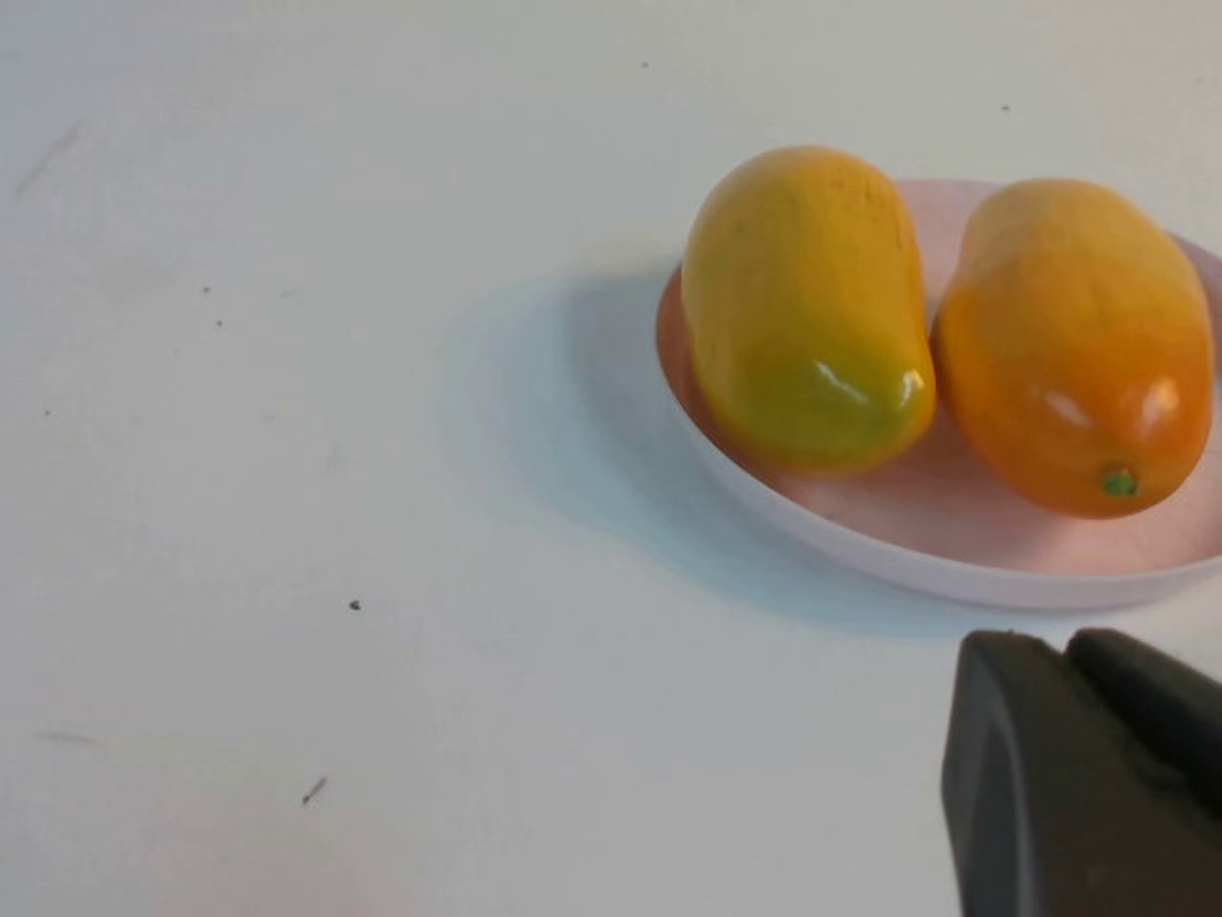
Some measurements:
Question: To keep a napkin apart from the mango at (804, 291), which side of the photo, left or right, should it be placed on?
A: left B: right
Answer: A: left

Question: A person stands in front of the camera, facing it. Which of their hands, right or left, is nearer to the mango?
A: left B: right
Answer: A: left

